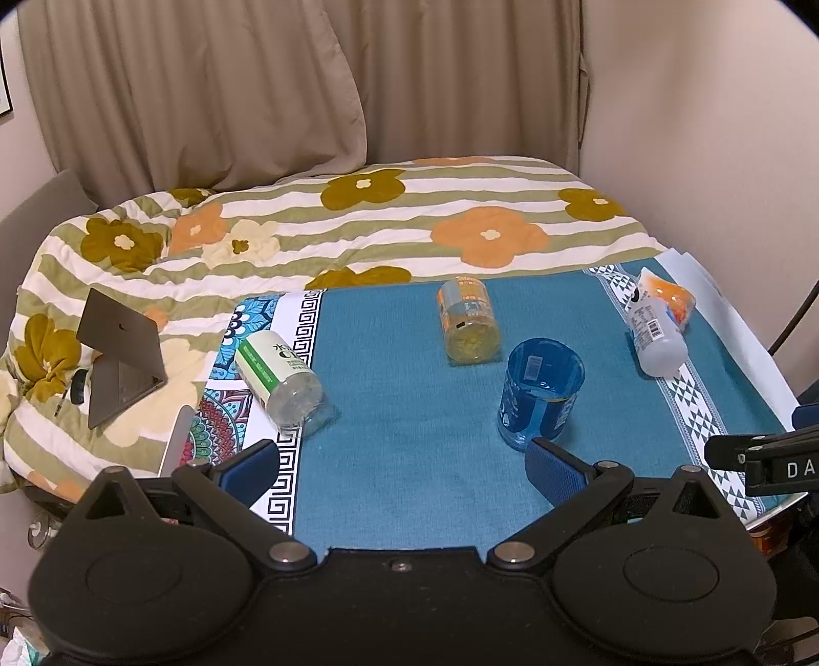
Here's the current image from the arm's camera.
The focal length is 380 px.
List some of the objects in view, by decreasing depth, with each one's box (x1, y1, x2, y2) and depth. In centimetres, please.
beige curtain: [325, 0, 587, 172]; 114.3 cm
floral striped blanket: [0, 157, 662, 501]; 97.1 cm
gray laptop: [77, 288, 167, 429]; 68.4 cm
orange snack packet: [633, 267, 696, 331]; 37.0 cm
clear jar with orange label: [437, 277, 500, 364]; 36.8 cm
white translucent bottle: [627, 296, 688, 378]; 33.6 cm
clear bottle with green label: [235, 330, 325, 430]; 33.3 cm
blue plastic cup: [498, 338, 585, 451]; 33.0 cm

